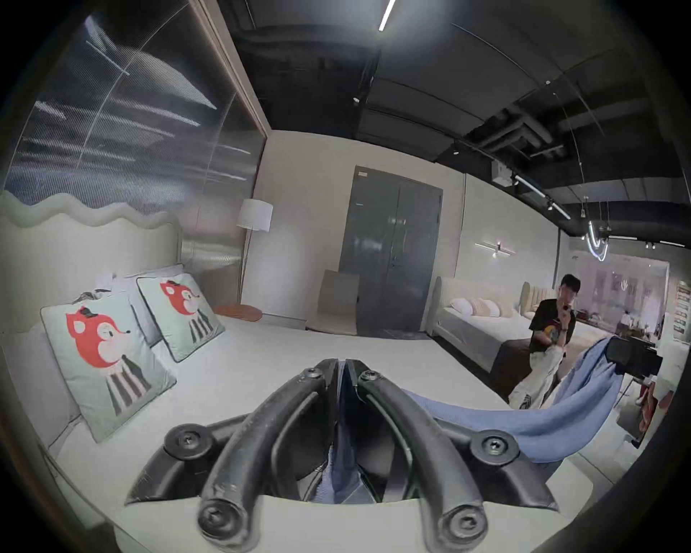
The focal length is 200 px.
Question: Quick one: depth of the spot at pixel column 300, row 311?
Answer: Maybe 283 centimetres.

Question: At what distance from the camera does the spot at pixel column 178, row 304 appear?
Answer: 74 centimetres or so.

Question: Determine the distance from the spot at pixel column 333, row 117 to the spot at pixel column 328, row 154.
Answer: roughly 70 centimetres

